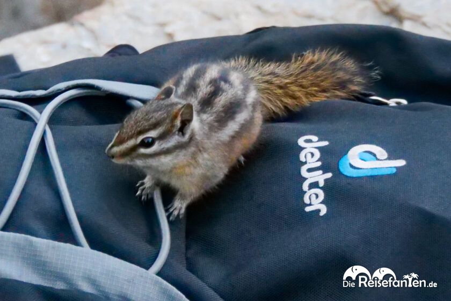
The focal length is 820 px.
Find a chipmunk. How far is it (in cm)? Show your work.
Pixel: (222, 116)
Edge pixels: (116, 162), (346, 56)
Apparent size = √((346 - 116)² + (162 - 56)²) = 253 px
Real size ≈ 14.0 cm
Depth = focal length × real size / apparent size = 820 × 14.0 / 253 = 45.4 cm
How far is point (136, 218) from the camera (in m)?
0.420
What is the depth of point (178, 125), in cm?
42.0
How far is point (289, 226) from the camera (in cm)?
41.6
